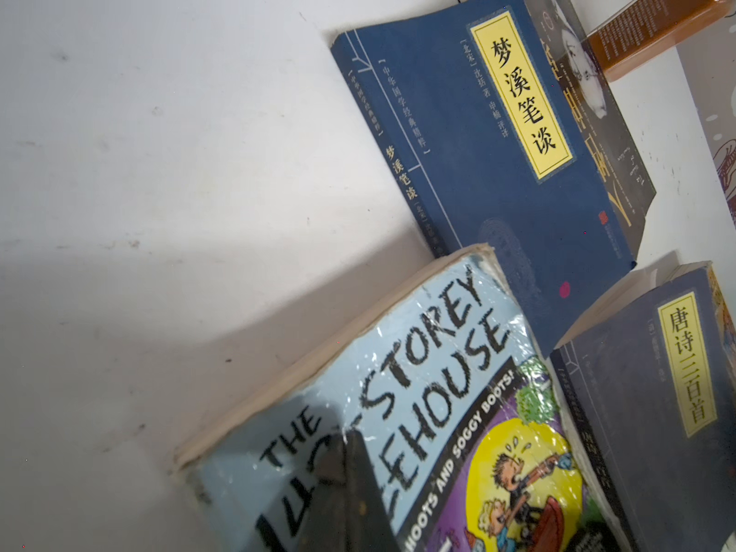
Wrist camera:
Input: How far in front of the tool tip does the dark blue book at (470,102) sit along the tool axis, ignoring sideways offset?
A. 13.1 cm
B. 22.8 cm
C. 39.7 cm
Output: A
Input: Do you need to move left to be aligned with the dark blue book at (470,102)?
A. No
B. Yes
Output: A
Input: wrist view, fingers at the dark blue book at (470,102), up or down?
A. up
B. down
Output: A
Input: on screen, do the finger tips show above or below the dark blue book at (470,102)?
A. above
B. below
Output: B
